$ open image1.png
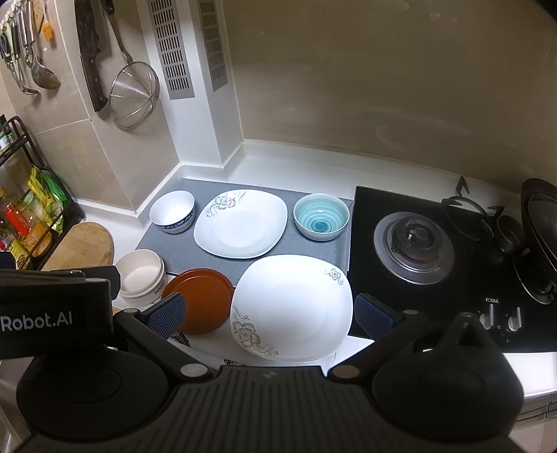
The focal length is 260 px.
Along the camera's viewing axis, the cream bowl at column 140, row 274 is fifty-three centimetres out.
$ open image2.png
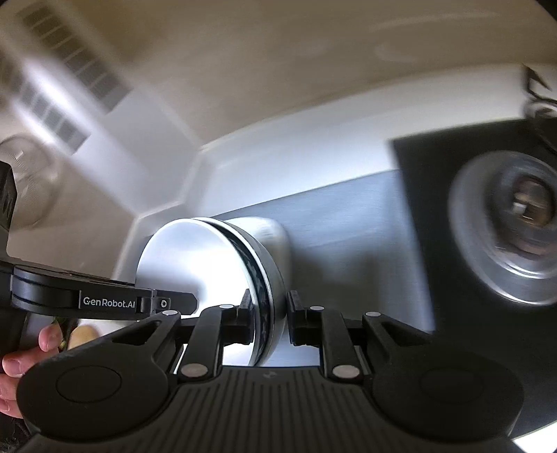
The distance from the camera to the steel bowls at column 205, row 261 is eighteen centimetres.
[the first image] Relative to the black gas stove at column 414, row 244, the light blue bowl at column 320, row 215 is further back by ten centimetres.
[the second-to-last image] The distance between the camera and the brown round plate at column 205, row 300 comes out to forty-eight centimetres.
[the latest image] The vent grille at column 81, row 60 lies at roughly twenty-seven centimetres from the camera.
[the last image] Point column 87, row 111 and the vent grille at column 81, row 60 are ten centimetres apart.
